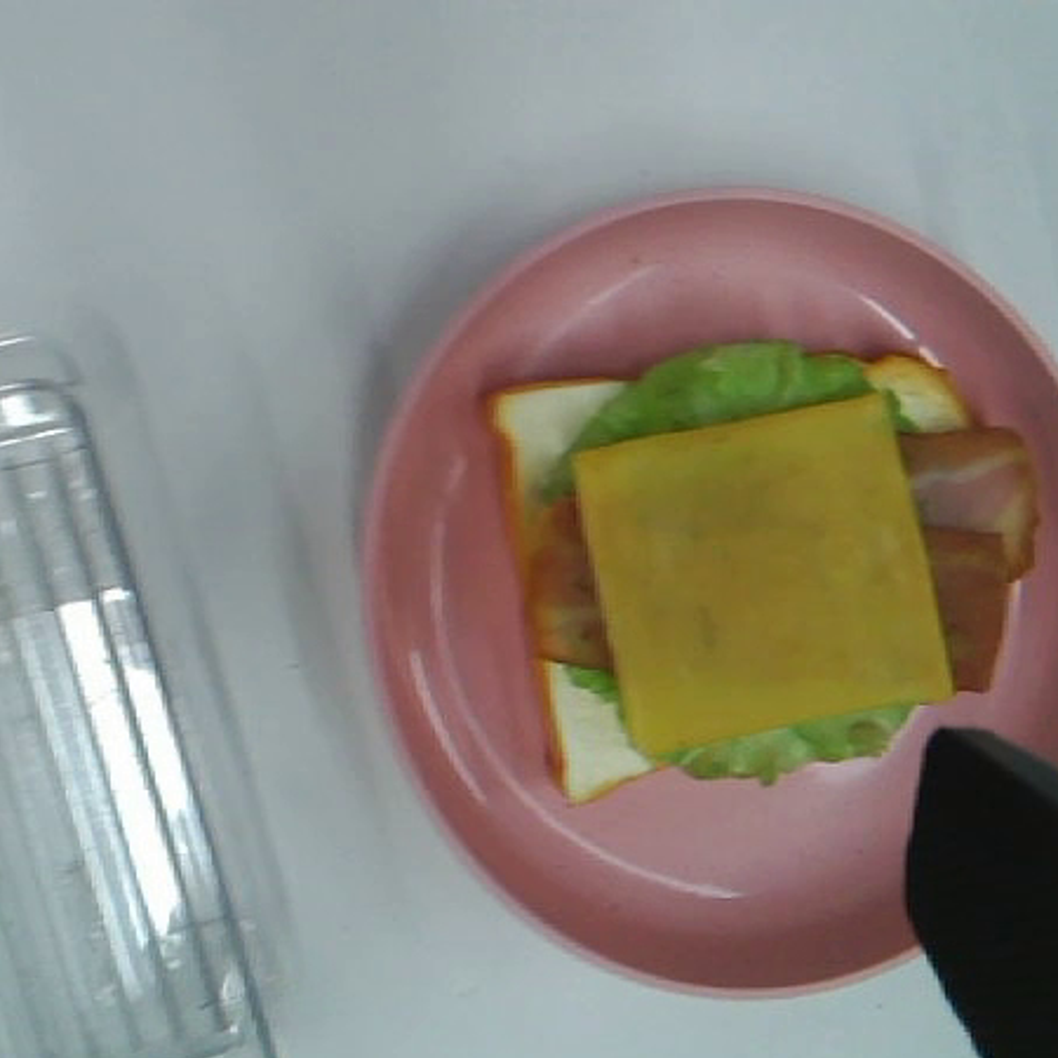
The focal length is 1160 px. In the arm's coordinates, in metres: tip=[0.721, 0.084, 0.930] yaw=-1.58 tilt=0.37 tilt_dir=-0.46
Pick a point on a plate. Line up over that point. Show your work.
Plate: pixel (727, 887)
Where the gripper would land: (308, 605)
Gap right in the picture ≈ 0.118 m
Gap up in the picture ≈ -0.078 m
Picture right, in the arm's axes = (cos(yaw), sin(yaw)) = (cos(-1.58), sin(-1.58)) = (-0.009, -1.000)
Picture up, in the arm's axes = (-sin(yaw), cos(yaw)) = (1.000, -0.009)
Move = gap right × picture right + gap up × picture up = 0.118 × (-0.009, -1.000) + (-0.078) × (1.000, -0.009) = (-0.079, -0.117) m
New position = tip + move = (0.721, 0.084) + (-0.079, -0.117) = (0.642, -0.033) m
Length of the move = √((-0.079)² + (-0.117)²) = 0.141 m
Already lined up (within 0.02 m)? 0.141 ≥ 0.02, so no
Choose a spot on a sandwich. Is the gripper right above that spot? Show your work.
Sandwich: pixel (774, 539)
Where the gripper would land: (308, 605)
Gap right in the picture ≈ 0.114 m
Gap up in the picture ≈ 0.021 m
Picture right, in the arm's axes = (cos(yaw), sin(yaw)) = (cos(-1.58), sin(-1.58)) = (-0.009, -1.000)
Picture up, in the arm's axes = (-sin(yaw), cos(yaw)) = (1.000, -0.009)
Move = gap right × picture right + gap up × picture up = 0.114 × (-0.009, -1.000) + 0.021 × (1.000, -0.009) = (0.020, -0.114) m
New position = tip + move = (0.721, 0.084) + (0.020, -0.114) = (0.741, -0.030) m
Length of the move = √(0.020² + (-0.114)²) = 0.116 m
Lined up (within 0.02 m)? 0.116 ≥ 0.02, so no
